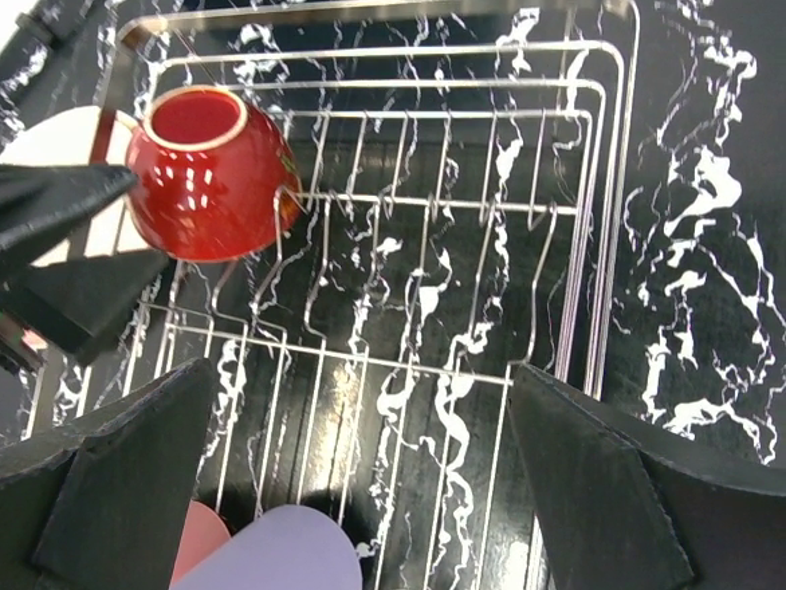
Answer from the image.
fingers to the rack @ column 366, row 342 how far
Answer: 22.2cm, roughly.
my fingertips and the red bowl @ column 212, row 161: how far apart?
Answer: Roughly 19.4cm.
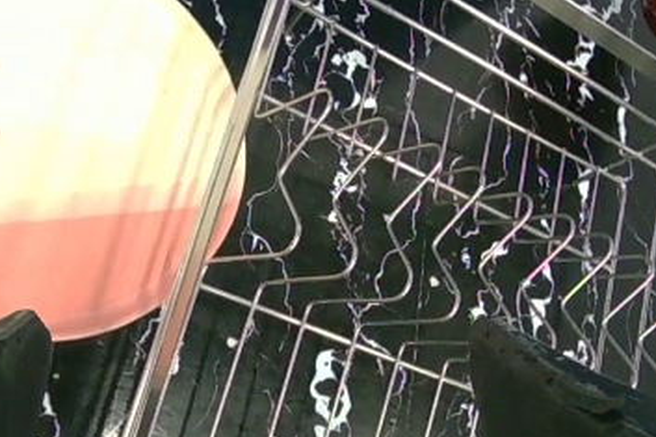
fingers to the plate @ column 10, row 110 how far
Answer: 25.1cm, roughly.
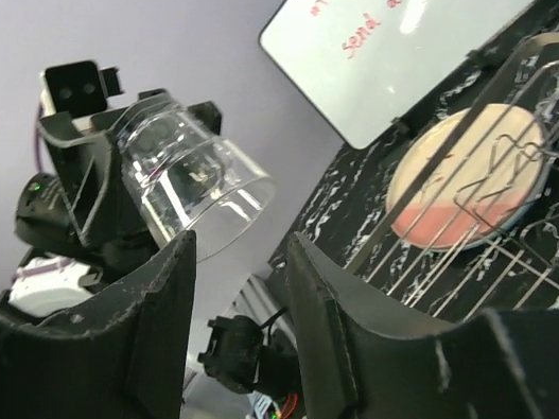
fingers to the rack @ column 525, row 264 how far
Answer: 38.3cm, roughly.
